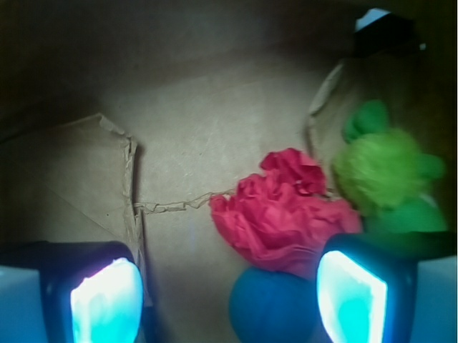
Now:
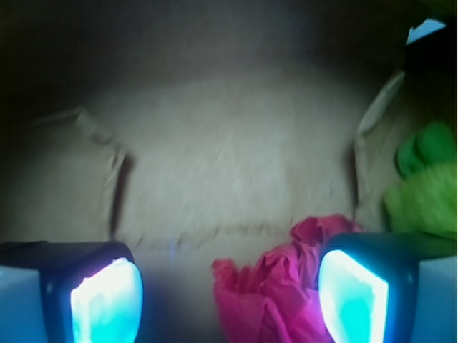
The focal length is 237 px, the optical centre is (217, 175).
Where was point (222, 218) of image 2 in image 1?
[214, 184]
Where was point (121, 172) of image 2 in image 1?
[135, 157]
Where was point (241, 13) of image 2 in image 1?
[215, 22]
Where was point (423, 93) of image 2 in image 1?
[370, 73]
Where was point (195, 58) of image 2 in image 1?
[182, 60]
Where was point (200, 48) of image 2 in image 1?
[186, 52]
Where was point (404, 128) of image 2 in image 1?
[352, 105]
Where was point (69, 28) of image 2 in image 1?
[81, 48]
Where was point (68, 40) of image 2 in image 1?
[81, 57]
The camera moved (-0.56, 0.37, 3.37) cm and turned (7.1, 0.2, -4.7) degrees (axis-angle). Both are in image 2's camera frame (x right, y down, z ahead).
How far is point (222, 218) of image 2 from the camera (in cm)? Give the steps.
Match in image 1: (214, 184)
Lens distortion: small
With the camera's turn undone = (214, 184) rotated by (-7.1, -0.2, 4.7) degrees = (211, 213)
Disparity in x = 211 − 222 = -11 px
Pixels from centre = 211 − 217 = -6 px
Depth = (focal length × move right − pixels from centre × move ahead) / disparity = (237 × (-0.56) − (-6) × 3.37) / (-11) = (-132.72 − (-20.22)) / (-11) = -112.5 / (-11) = 10.2 cm
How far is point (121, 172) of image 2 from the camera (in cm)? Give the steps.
Match in image 1: (135, 157)
Lens distortion: small
With the camera's turn undone = (135, 157) rotated by (-7.1, -0.2, 4.7) degrees = (135, 180)
Disparity in x = 135 − 121 = 14 px
Pixels from centre = 135 − 217 = -82 px
Depth = (focal length × move right − pixels from centre × move ahead) / disparity = (237 × (-0.56) − (-82) × 3.37) / 14 = (-132.72 − (-276.34)) / 14 = 143.62 / 14 = 10.3 cm
